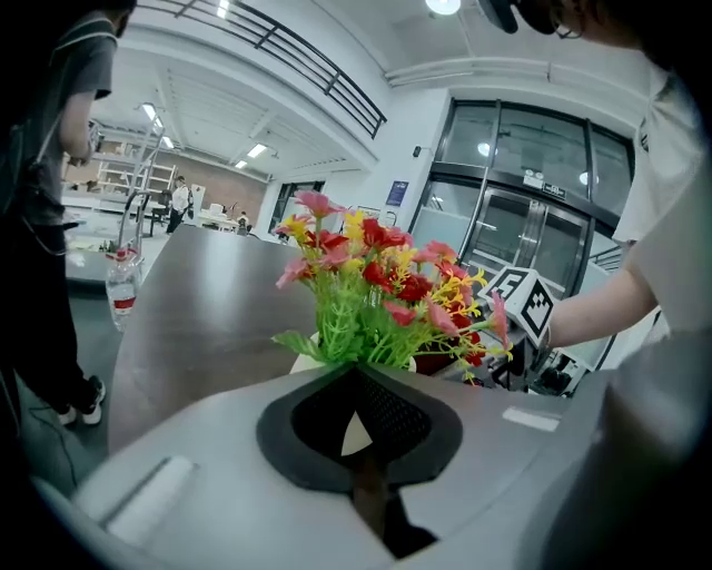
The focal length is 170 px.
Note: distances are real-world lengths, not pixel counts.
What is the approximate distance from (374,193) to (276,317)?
313.9cm

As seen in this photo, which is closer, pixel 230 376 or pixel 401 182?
pixel 230 376

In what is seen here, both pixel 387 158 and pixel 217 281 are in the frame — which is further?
pixel 387 158

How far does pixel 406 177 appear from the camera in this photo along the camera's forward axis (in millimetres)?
2490

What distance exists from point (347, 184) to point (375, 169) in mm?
709

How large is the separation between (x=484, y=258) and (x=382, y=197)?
1.942 meters

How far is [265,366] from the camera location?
6.83 inches

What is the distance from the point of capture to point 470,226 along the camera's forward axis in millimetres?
2094

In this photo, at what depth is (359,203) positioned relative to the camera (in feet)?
10.037

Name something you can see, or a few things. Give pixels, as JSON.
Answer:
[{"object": "pot", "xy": [303, 362]}]

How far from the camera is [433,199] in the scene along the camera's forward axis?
2587 millimetres

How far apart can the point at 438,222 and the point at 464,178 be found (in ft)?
2.781

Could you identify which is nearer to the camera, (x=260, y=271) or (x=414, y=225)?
(x=260, y=271)

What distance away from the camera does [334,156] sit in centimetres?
324.1

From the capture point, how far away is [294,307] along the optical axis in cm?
33.9

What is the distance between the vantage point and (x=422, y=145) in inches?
90.75

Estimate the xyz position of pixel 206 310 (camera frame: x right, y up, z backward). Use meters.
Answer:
(-0.233, -0.043, -0.211)

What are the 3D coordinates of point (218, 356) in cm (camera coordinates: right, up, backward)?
(-15.7, -8.5, -15.3)
